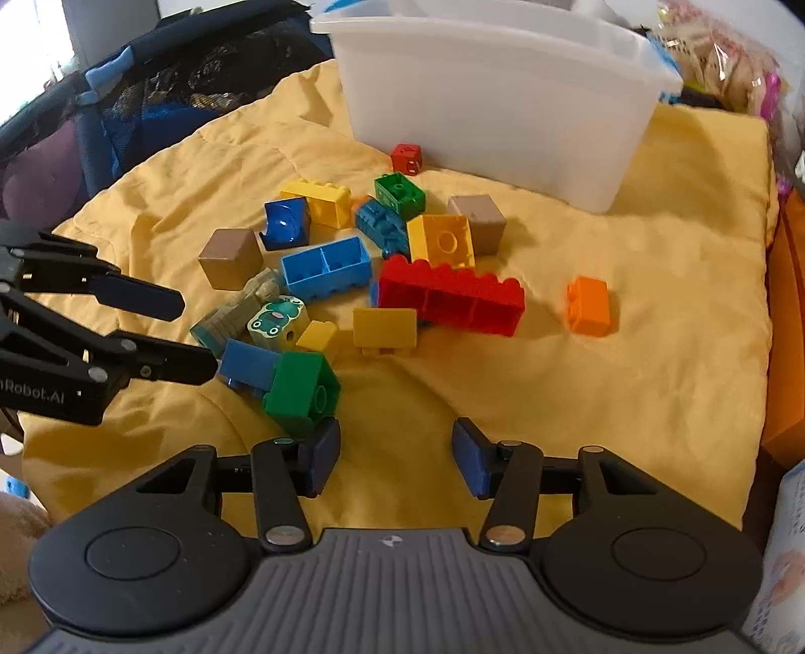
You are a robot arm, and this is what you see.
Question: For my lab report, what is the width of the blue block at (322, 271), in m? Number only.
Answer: 0.028

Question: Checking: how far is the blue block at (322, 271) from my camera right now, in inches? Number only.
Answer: 8.4

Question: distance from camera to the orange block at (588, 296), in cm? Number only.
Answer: 19.6

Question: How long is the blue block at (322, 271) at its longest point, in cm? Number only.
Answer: 5.0

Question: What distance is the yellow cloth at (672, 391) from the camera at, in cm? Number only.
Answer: 17.3

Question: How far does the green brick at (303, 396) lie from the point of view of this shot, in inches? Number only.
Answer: 6.0

